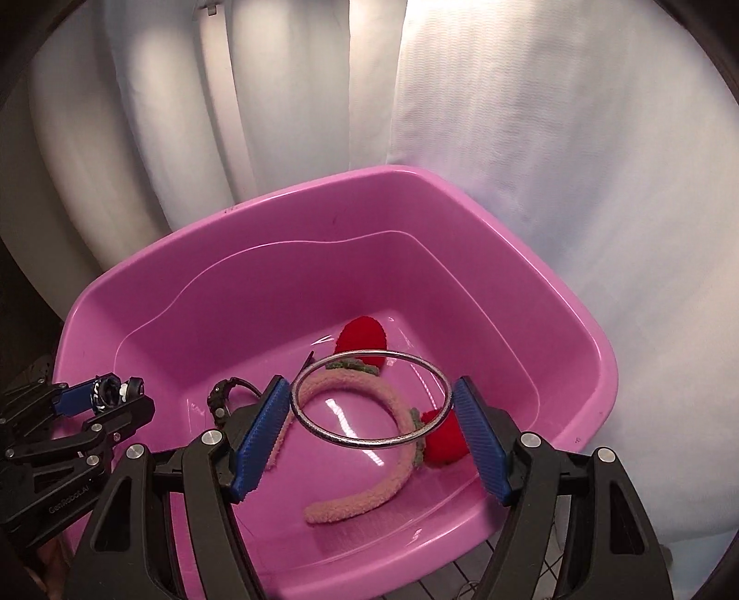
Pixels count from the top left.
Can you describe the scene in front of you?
A large pink plastic tub sits in front of white fabric, holding a fuzzy pink headband with red and green decorations and a dark item beside it. My blue-padded gripper fingers are on either side of a shiny metal ring above the tub. Another black gripper with blue padding reaches in from the left.
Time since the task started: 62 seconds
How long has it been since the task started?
62 seconds.
Checking: how far is the point at (x=378, y=374) from my camera right now?
28.9 cm.
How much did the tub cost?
I can't tell from the photo.
Which is nearer in depth, the point at (x=478, y=283) or the point at (x=380, y=231)?
The point at (x=478, y=283).
In this image, which is closer: the point at (x=415, y=93) or the fuzzy pink headband seen at (x=360, y=499)?
The point at (x=415, y=93).
Give me the direct distance from the fuzzy pink headband seen at (x=360, y=499) to the point at (x=415, y=93).
33.6 cm.
